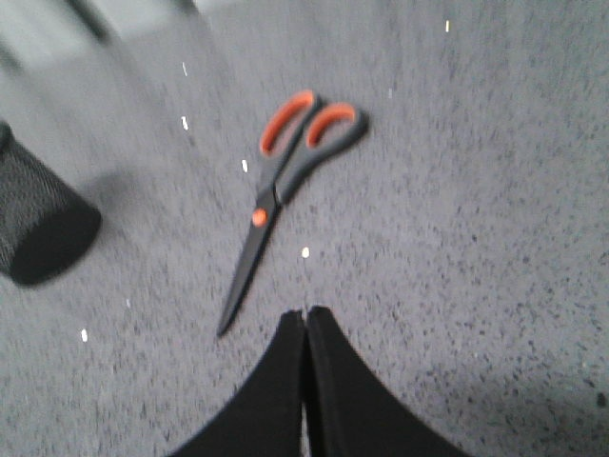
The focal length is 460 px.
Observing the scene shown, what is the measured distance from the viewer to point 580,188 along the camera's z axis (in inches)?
9.51

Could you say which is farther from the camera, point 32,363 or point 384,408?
point 32,363

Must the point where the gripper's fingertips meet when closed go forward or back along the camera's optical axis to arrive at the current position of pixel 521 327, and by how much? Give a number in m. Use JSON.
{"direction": "forward", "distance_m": 0.094}

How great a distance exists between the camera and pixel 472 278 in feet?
0.765

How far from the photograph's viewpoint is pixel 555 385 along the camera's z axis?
0.631 feet

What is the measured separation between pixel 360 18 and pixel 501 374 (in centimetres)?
34.1

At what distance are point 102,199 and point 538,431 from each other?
35.0 centimetres

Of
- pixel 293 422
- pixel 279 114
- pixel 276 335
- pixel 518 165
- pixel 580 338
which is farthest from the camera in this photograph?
pixel 279 114

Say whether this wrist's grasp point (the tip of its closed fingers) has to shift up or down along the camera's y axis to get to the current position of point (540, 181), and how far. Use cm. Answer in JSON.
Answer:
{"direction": "up", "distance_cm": 5.2}

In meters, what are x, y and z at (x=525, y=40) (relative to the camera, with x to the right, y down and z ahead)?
(0.151, -0.123, 0.326)

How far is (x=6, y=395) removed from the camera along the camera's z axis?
295 mm

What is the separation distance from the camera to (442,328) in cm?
22.3

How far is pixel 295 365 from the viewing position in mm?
85

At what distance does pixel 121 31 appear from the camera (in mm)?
613

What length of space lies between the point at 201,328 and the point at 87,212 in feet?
0.538

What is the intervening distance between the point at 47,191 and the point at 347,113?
0.228 metres

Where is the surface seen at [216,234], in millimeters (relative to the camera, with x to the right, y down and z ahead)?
(-63, 11, 319)

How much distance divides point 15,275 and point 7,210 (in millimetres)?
56

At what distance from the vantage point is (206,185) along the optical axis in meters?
0.355

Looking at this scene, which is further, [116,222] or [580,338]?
[116,222]

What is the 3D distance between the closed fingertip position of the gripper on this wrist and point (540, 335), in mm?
136

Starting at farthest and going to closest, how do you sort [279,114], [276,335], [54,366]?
[279,114] → [54,366] → [276,335]

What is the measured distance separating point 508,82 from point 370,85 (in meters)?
0.100

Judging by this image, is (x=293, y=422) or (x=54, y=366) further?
(x=54, y=366)

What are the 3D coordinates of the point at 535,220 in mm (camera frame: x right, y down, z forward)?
(116, 1, 240)

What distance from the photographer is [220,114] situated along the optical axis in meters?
0.411

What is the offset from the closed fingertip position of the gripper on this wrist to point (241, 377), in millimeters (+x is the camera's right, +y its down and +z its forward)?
(-36, 52, 129)
